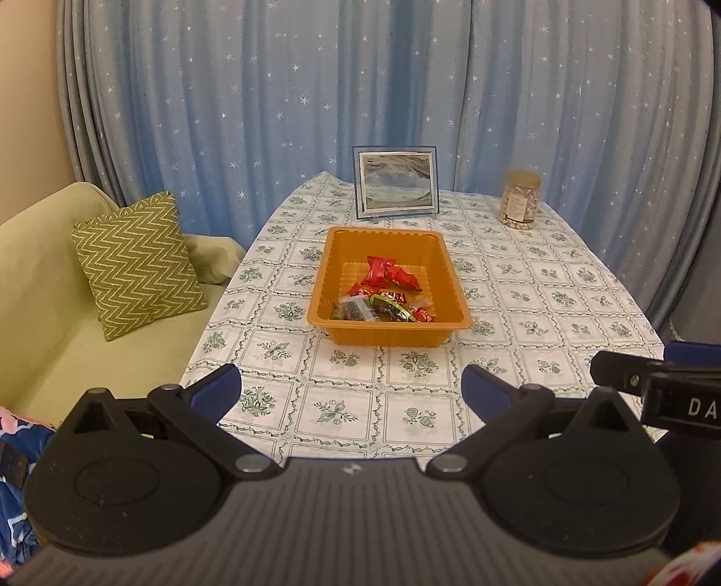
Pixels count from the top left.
Would turning the camera to the left make the gold lid drift toward the edge of the frame?
yes
If the image were flipped top to bottom before planning, on which side, right or left, would the gold lid appear?
right
The zigzag cushion at [135, 264] would fall on which page of a book spread, right or left, if the image is printed mirrored?
right
Mirror this picture across its horizontal midline: is the zigzag cushion at [135, 264] now right or left of centre?
left
